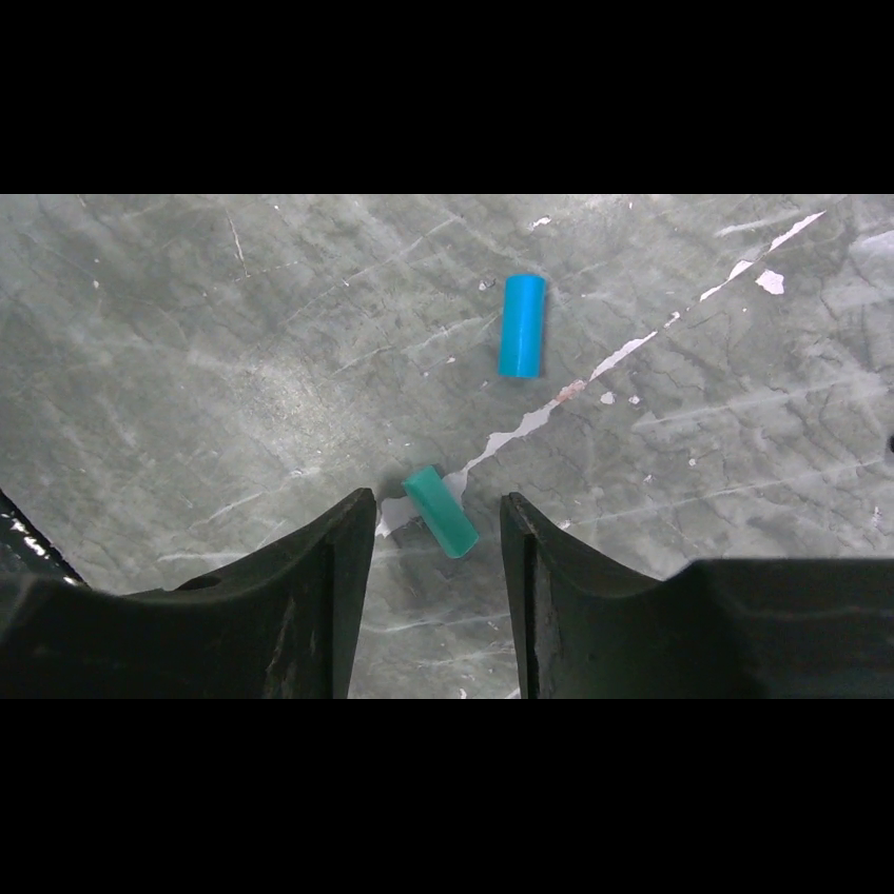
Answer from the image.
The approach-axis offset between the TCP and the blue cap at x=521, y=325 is 3 cm.
